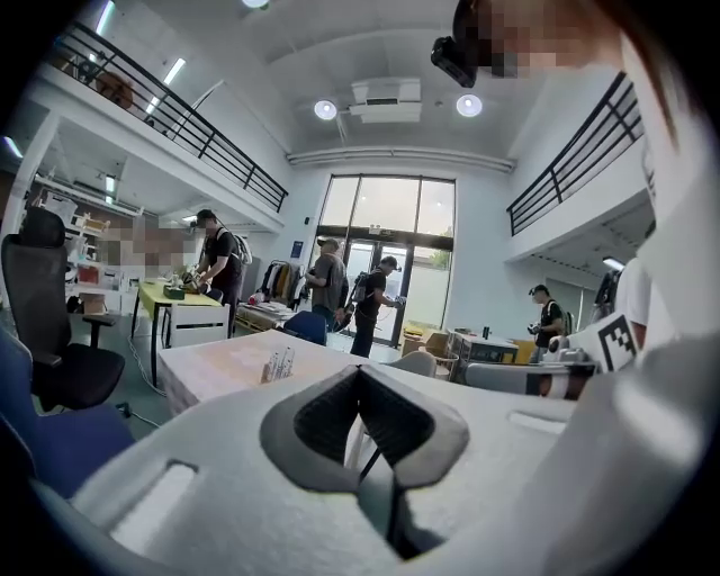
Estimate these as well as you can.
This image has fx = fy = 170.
ok so the surface at x=404, y=162 and the surface at x=248, y=160, which one is further away from the camera in this shot The surface at x=404, y=162, I'd say.
depth from camera for the surface at x=309, y=335
Give it in centimeters. Depth: 147cm.
From the camera, how far is the surface at x=329, y=143, in centimeters? It's 414cm away.
how far away is the surface at x=389, y=144 from the surface at x=309, y=335
Give it in centimeters. They're about 482cm apart.
Work out how far the surface at x=232, y=225 is from the camera's viewpoint. Give it in centimeters. Around 476cm.
distance from camera to the surface at x=259, y=225, in centimeters? Depth: 407cm.
how far between the surface at x=232, y=225 and the surface at x=404, y=162
Give it in centimeters. 566cm
How far into the scene is the surface at x=389, y=144, counting from the camera, in centimeters? Approximately 366cm.
